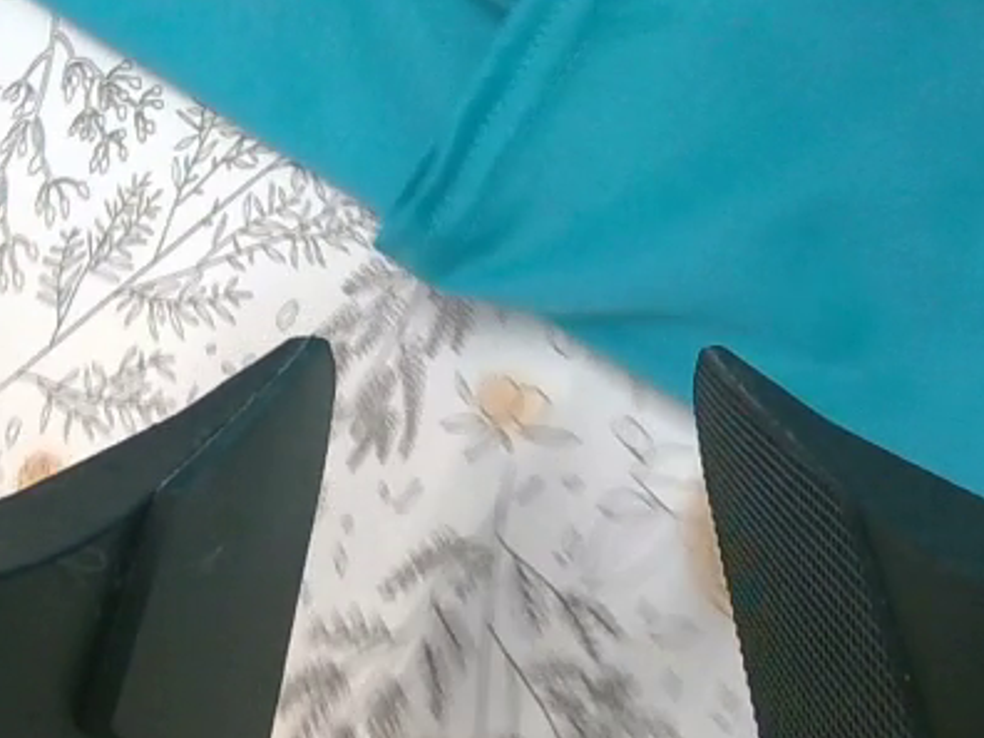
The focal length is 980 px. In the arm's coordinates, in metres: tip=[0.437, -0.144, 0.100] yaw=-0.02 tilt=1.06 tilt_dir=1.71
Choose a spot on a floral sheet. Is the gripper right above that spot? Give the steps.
Floral sheet: pixel (13, 249)
Where the gripper would land: (607, 377)
Gap right in the picture ≈ -0.174 m
Gap up in the picture ≈ 0.038 m
Picture right, in the arm's axes = (cos(yaw), sin(yaw)) = (cos(-0.02), sin(-0.02)) = (1.000, -0.020)
Picture up, in the arm's axes = (-sin(yaw), cos(yaw)) = (0.020, 1.000)
Move = gap right × picture right + gap up × picture up = -0.174 × (1.000, -0.020) + 0.038 × (0.020, 1.000) = (-0.173, 0.041) m
New position = tip + move = (0.437, -0.144) + (-0.173, 0.041) = (0.264, -0.103) m
Length of the move = √((-0.173)² + 0.041²) = 0.178 m
Lined up (within 0.02 m)? 0.178 ≥ 0.02, so no
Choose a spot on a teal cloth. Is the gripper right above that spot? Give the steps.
Teal cloth: pixel (900, 80)
Where the gripper would land: (607, 377)
Gap right in the picture ≈ 0.067 m
Gap up in the picture ≈ 0.064 m
Picture right, in the arm's axes = (cos(yaw), sin(yaw)) = (cos(-0.02), sin(-0.02)) = (1.000, -0.020)
Picture up, in the arm's axes = (-sin(yaw), cos(yaw)) = (0.020, 1.000)
Move = gap right × picture right + gap up × picture up = 0.067 × (1.000, -0.020) + 0.064 × (0.020, 1.000) = (0.068, 0.063) m
New position = tip + move = (0.437, -0.144) + (0.068, 0.063) = (0.505, -0.081) m
Length of the move = √(0.068² + 0.063²) = 0.093 m
Lined up (within 0.02 m)? 0.093 ≥ 0.02, so no
